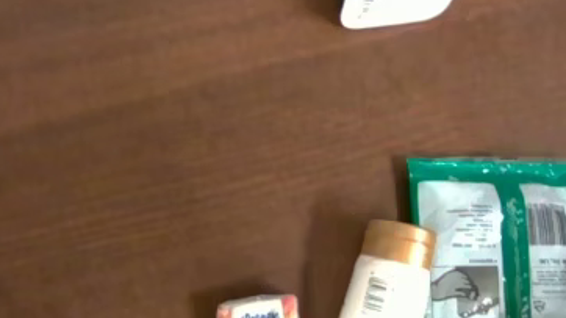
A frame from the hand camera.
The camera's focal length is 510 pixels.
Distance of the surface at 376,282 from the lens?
approx. 331 mm
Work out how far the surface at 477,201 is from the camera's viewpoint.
approx. 378 mm
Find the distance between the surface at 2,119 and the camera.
approx. 372 mm
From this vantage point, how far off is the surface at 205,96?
approx. 394 mm
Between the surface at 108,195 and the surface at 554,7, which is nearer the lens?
the surface at 108,195
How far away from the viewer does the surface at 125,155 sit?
approx. 375 mm
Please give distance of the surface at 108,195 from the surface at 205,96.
approx. 104 mm
